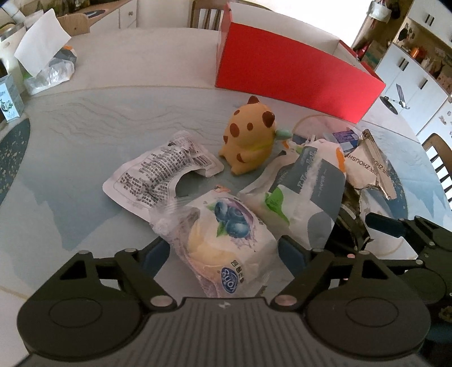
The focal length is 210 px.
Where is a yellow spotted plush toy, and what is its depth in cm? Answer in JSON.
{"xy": [250, 134], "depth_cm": 16.8}
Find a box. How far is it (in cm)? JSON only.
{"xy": [269, 54], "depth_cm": 23.7}
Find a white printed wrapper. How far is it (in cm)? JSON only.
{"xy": [145, 181], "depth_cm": 17.6}
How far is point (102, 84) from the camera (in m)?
0.26
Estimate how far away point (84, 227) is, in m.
0.16
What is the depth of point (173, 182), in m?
0.18
